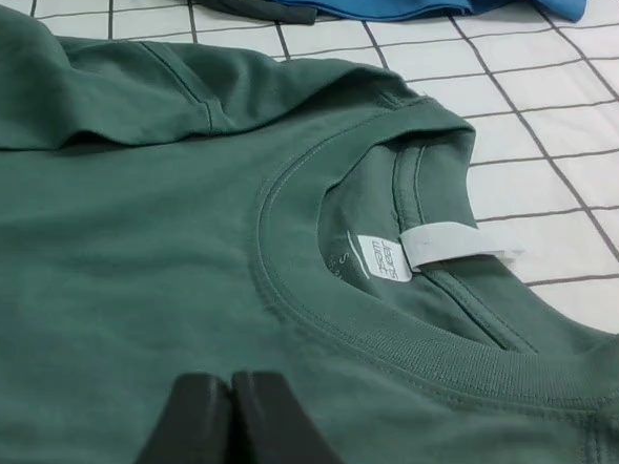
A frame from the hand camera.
Prompt: What's the z-distance of the ribbed collar near x=400, y=348 from the camera? Measure in mm.
Response: ~333 millimetres

Prompt: Give the depth of pixel x=97, y=394 relative to the camera. Measure in mm.
Response: ~316 millimetres

Prompt: Along the viewing direction, how far away is pixel x=335, y=298? Measure in mm.
Response: ~353 millimetres

Prompt: Give me the depth of pixel x=552, y=435. Measure in mm.
Response: ~305 millimetres

Prompt: Which one's further back, pixel x=539, y=304 or pixel x=398, y=24?
Response: pixel x=398, y=24

Prompt: Check if pixel x=184, y=396 is closer to camera than pixel x=582, y=356. Return a boolean.
Response: true

Prompt: How much is the distance from pixel x=539, y=304 to the ribbed collar near x=400, y=348? Measure in mm.
Response: ~54 millimetres

Prompt: What's the straight distance from pixel x=184, y=396 over to pixel x=582, y=356? Measure in mm.
Response: ~247 millimetres

